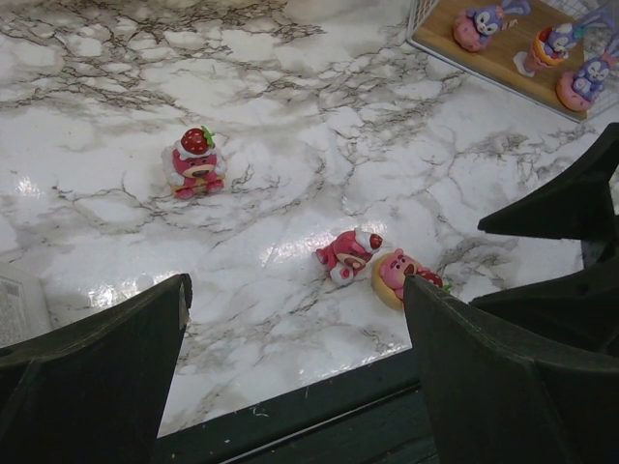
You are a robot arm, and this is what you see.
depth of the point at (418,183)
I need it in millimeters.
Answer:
Approximately 438 millimeters.
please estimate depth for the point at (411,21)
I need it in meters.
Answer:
Approximately 0.496 meters.
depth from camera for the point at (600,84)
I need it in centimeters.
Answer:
Approximately 52.0 centimeters.
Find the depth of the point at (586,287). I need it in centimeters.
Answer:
Approximately 22.0 centimeters.
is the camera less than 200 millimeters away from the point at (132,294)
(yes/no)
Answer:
No.
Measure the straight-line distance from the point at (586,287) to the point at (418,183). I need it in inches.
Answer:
Approximately 9.5 inches.
